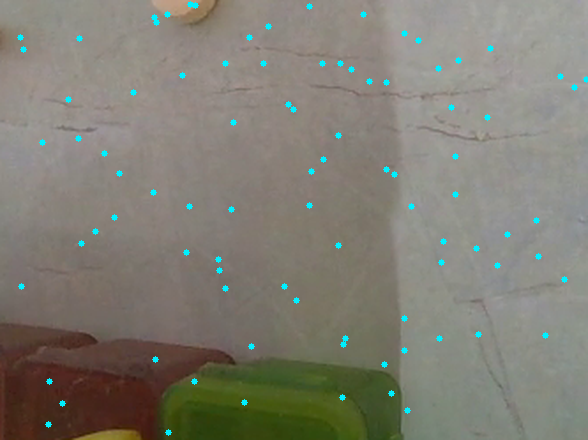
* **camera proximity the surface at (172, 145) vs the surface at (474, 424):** the surface at (474, 424)
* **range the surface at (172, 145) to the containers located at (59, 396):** 4.5 centimetres
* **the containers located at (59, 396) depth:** 10.3 centimetres
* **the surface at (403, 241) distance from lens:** 10.3 centimetres
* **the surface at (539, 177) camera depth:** 9.4 centimetres
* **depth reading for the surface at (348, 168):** 10.7 centimetres
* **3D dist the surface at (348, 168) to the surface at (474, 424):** 4.2 centimetres
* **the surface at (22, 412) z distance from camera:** 10.6 centimetres
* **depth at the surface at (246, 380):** 9.2 centimetres
